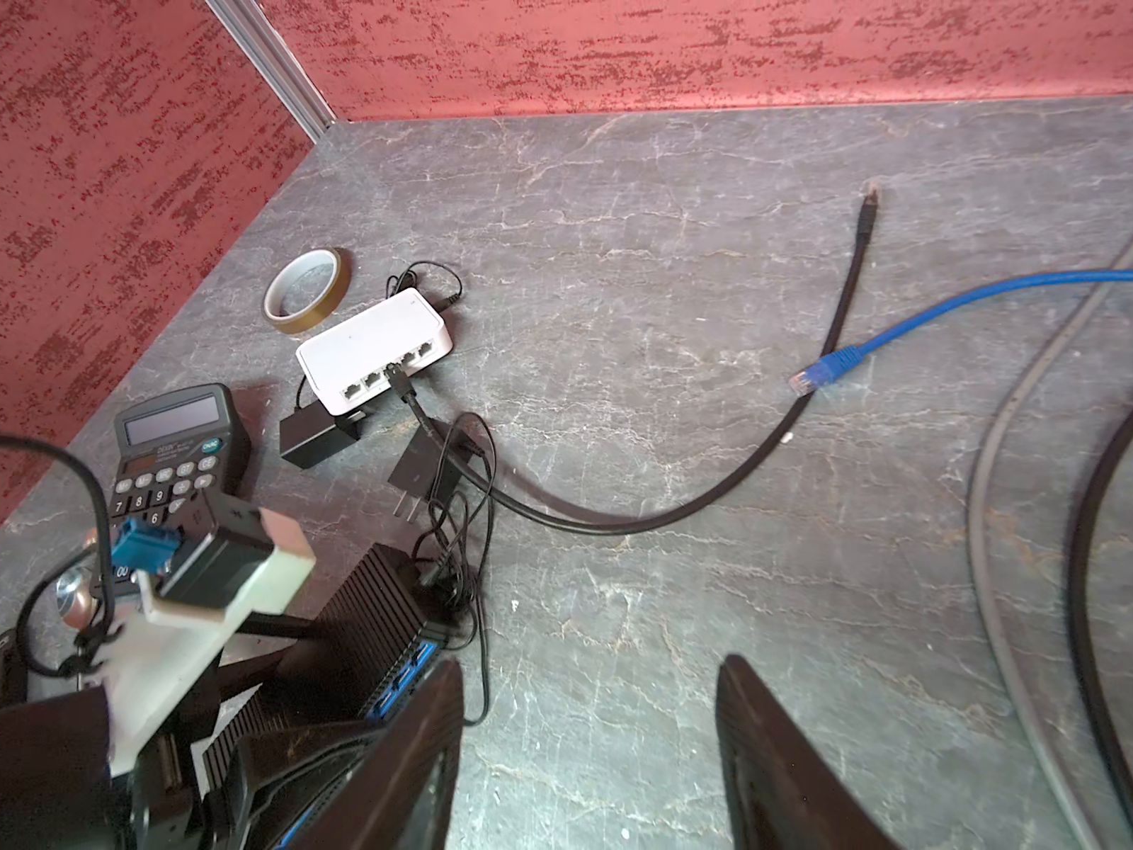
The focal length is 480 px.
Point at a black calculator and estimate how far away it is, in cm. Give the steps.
Position in the image: (182, 435)
Endpoints: (116, 476), (245, 430)
Apparent size = √((245 - 116)² + (476 - 430)²) = 137 px
Physical size ≈ 12.0 cm
Depth = focal length · physical size / apparent size = 480 · 12.0 / 137 = 42.0 cm
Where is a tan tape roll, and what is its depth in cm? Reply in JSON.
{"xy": [304, 320], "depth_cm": 45.4}
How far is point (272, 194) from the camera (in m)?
0.68
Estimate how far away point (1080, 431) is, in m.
0.24
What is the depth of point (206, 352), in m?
0.50
